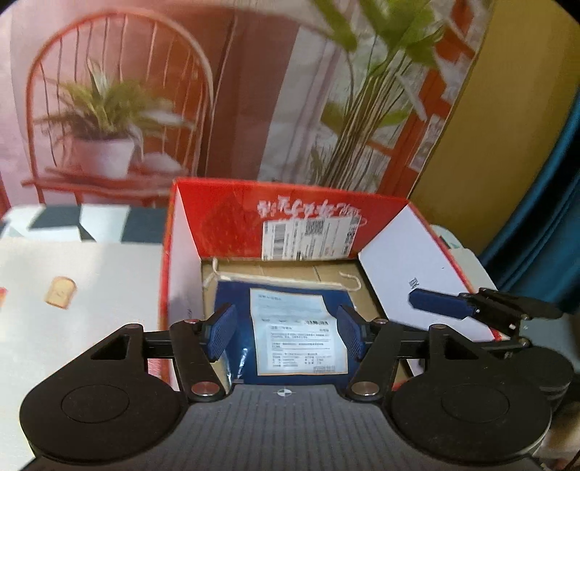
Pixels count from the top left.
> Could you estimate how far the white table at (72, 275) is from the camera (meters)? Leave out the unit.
0.261
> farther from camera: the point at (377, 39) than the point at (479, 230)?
no
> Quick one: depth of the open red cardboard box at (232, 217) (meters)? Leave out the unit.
0.290
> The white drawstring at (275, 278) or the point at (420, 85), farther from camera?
point at (420, 85)
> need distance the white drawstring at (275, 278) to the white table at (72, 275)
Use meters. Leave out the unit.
0.266
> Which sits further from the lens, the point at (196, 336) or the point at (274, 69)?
point at (274, 69)
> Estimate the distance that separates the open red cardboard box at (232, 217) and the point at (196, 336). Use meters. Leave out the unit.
0.213
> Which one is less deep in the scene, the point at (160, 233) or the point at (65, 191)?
point at (160, 233)
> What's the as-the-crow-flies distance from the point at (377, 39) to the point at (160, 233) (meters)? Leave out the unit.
0.487
